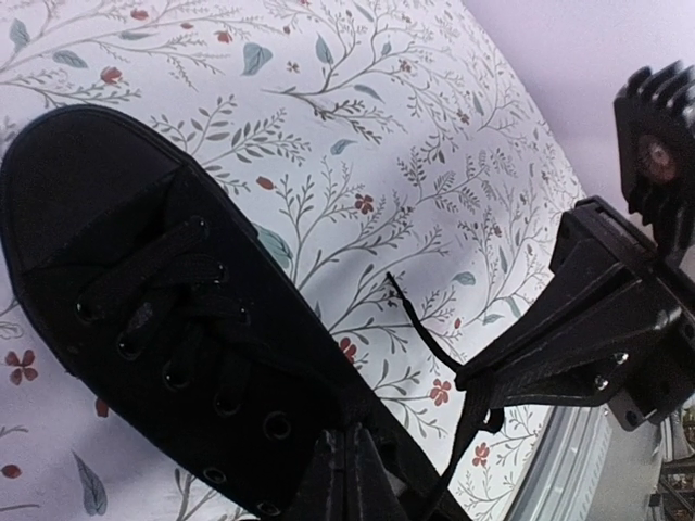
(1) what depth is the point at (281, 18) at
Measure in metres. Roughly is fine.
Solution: 0.23
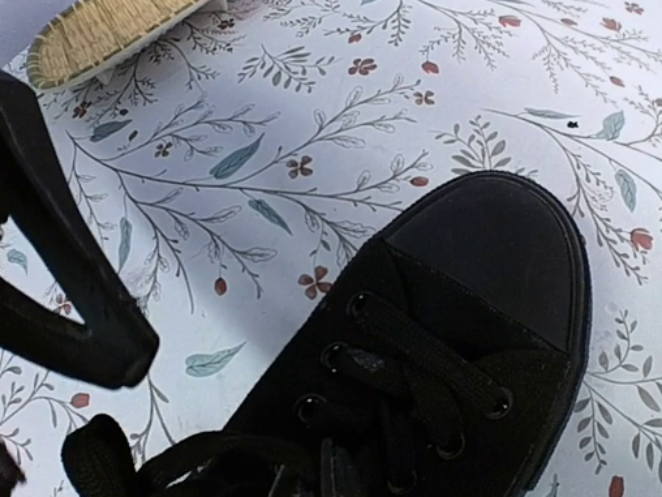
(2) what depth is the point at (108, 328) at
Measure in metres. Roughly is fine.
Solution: 0.08
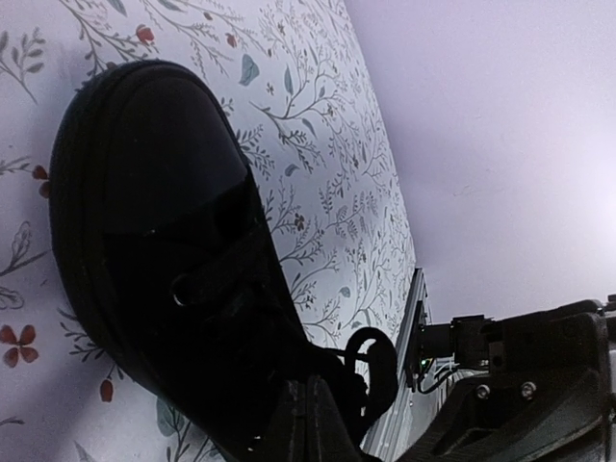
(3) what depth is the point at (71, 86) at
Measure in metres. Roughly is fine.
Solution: 0.09
